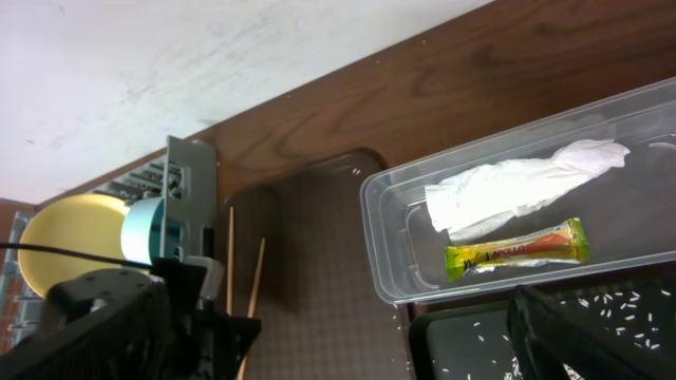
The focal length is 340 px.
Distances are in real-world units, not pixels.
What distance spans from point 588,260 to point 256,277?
0.418 metres

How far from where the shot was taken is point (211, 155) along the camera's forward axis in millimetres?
629

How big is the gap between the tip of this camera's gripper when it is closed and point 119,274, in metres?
0.270

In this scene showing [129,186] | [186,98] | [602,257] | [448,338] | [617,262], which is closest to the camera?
[617,262]

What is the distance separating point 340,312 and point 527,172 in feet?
0.904

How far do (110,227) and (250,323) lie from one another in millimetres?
338

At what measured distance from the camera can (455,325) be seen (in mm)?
377

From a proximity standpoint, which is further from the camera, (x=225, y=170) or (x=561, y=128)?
(x=225, y=170)

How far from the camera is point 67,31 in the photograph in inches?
17.25

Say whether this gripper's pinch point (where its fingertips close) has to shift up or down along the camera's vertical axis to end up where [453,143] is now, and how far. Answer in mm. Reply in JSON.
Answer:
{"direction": "up", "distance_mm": 93}

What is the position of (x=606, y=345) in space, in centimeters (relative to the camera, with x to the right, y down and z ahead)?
(5.1, 3.0, 6.4)

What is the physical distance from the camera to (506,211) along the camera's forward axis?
37.0 cm

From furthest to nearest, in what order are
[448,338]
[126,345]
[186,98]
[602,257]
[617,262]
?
1. [186,98]
2. [448,338]
3. [602,257]
4. [617,262]
5. [126,345]

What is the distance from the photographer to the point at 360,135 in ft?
1.656

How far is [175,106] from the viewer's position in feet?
1.973

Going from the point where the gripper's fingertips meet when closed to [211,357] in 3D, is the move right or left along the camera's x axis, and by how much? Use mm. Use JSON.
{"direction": "left", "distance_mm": 122}

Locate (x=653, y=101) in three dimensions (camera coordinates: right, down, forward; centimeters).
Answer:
(30.7, -8.4, 32.8)

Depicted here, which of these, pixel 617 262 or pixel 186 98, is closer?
pixel 617 262

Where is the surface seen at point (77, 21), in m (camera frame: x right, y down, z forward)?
(-0.325, -0.211, 0.428)

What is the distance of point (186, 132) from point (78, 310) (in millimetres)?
492

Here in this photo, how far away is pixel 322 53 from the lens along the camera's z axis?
1.723 ft

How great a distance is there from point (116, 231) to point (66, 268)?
87 millimetres

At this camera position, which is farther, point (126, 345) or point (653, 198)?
point (653, 198)

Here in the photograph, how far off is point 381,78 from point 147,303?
1.597 feet

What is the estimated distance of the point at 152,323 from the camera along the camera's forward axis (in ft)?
0.285

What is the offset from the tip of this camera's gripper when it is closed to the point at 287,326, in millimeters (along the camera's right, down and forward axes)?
(-65, 155, 376)

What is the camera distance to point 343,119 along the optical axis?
1.726 feet
